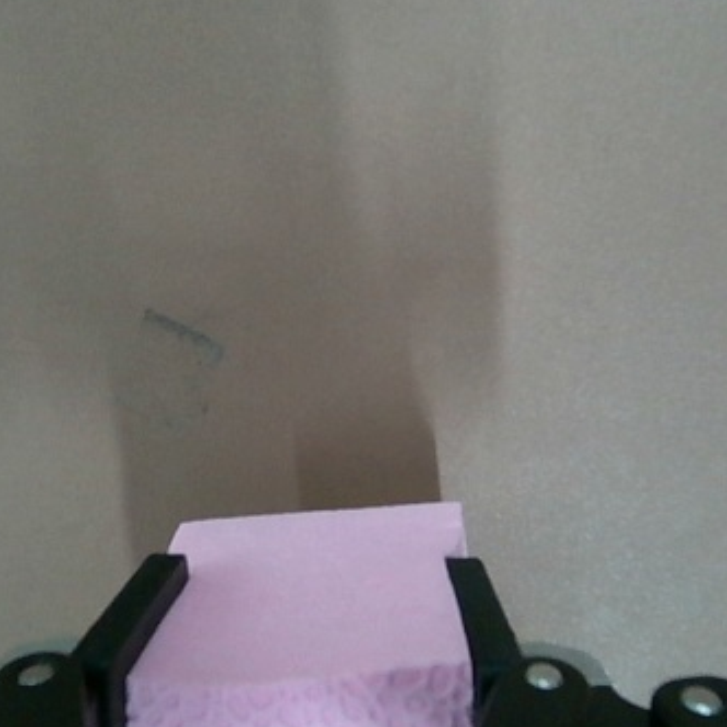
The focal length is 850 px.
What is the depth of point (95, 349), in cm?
19.5
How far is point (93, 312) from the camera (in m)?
0.193
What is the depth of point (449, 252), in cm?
18.8
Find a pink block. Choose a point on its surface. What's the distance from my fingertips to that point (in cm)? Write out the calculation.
Where the fingertips would meet: at (312, 630), depth ≈ 16.4 cm
Pink block: at (303, 682), depth ≈ 11.7 cm
Forward = object depth - fingertip depth = 11.7 - 16.4 = -4.7 cm
Right of the fingertips ≈ 0.2 cm
Down from the fingertips ≈ -1.1 cm
Distance = √(forward² + right² + down²) = √((-4.7)² + 0.2² + (-1.1)²) = 4.8 cm
